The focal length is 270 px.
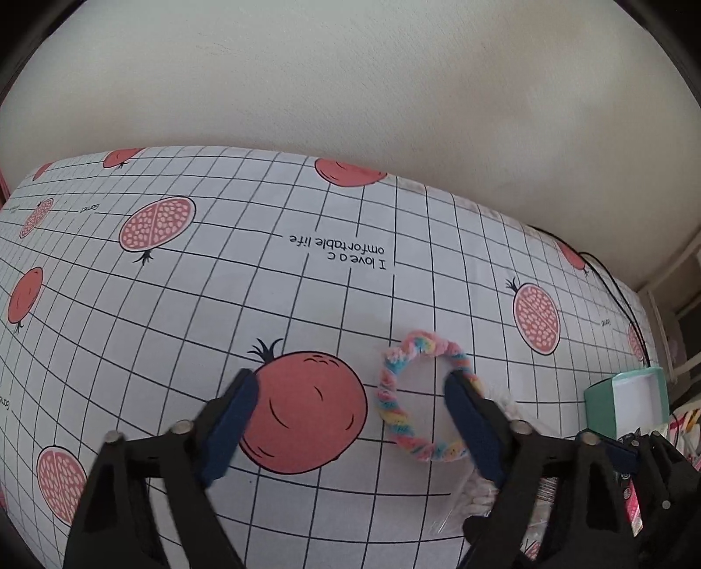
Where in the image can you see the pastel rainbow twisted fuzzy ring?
(394, 407)

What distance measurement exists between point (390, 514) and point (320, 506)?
0.120 ft

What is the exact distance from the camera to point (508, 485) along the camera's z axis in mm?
47

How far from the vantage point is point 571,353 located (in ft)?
0.593

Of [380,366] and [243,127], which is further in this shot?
[243,127]

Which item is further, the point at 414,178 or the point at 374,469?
the point at 414,178

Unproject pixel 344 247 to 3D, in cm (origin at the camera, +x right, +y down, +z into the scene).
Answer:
(-0.4, -3.7, 18.3)

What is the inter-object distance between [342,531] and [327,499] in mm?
20

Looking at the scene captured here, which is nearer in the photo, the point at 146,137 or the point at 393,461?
the point at 393,461

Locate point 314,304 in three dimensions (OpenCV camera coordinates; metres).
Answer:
(-0.021, 0.002, 0.157)

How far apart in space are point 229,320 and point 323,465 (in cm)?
9.3

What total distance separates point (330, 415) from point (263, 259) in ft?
0.339

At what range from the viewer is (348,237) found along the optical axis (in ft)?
0.619

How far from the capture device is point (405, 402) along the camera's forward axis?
13.8 centimetres

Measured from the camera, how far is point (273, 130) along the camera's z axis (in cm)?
24.6

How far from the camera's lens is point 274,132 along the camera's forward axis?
0.815 ft

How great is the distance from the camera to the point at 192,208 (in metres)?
0.176

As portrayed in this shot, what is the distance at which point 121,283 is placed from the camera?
0.134 metres
